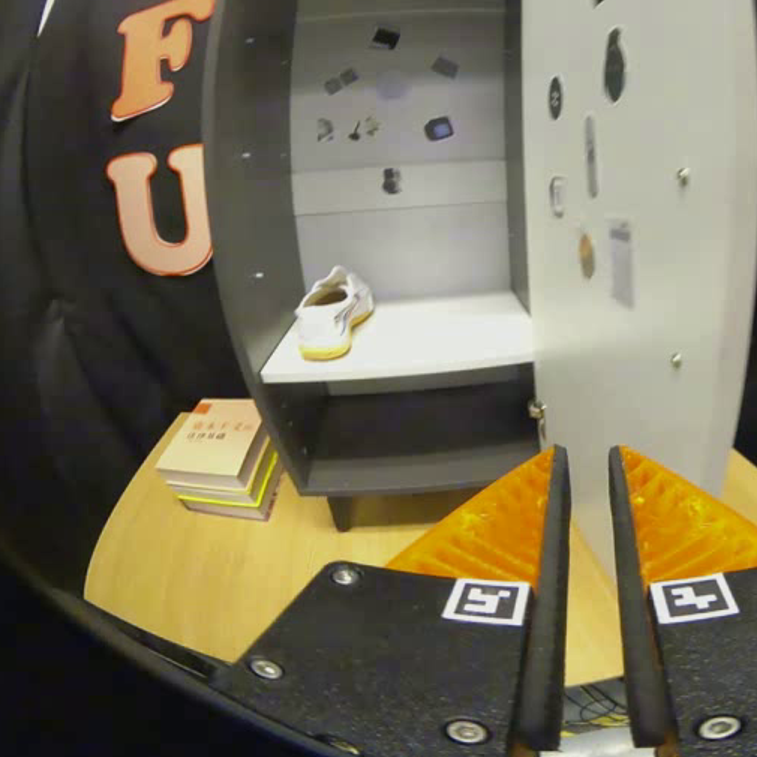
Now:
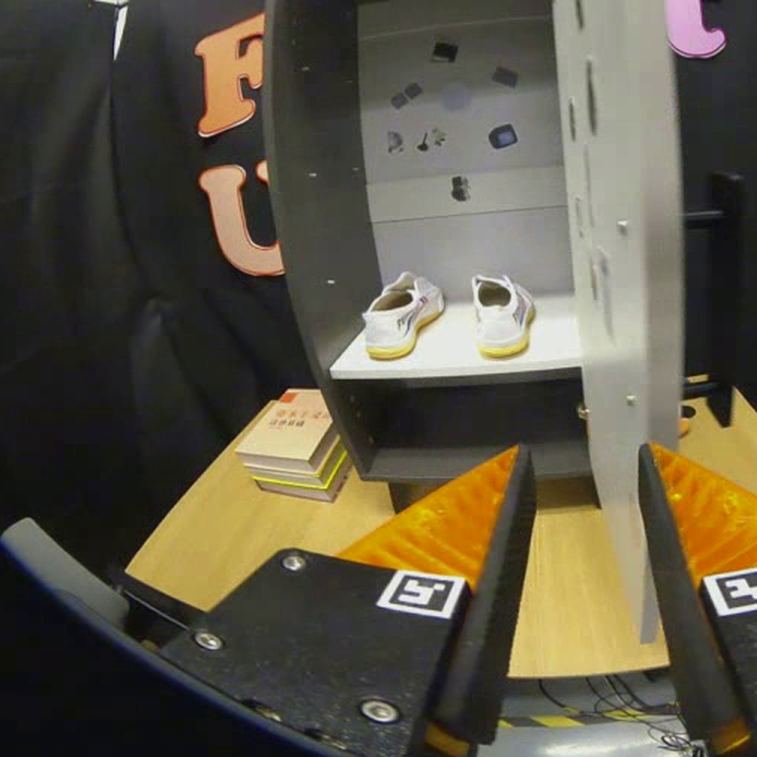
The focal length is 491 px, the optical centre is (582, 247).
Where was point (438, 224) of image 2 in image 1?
[365, 218]
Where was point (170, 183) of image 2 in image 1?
[77, 171]
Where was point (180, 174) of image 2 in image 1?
[89, 161]
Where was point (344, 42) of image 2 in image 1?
[281, 23]
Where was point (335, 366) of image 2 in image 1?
[266, 369]
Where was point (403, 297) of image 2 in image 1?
[337, 293]
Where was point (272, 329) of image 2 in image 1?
[176, 333]
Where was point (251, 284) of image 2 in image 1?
[155, 284]
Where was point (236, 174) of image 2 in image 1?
[145, 163]
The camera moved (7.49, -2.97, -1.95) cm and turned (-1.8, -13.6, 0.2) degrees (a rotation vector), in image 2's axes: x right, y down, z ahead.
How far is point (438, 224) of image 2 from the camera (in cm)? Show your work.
Same point in image 1: (365, 218)
Lens distortion: too large to triangulate
Estimated depth ~ 78.9 cm
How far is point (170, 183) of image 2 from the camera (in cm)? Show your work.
Same point in image 1: (77, 171)
Lens distortion: too large to triangulate
Estimated depth ~ 84.9 cm
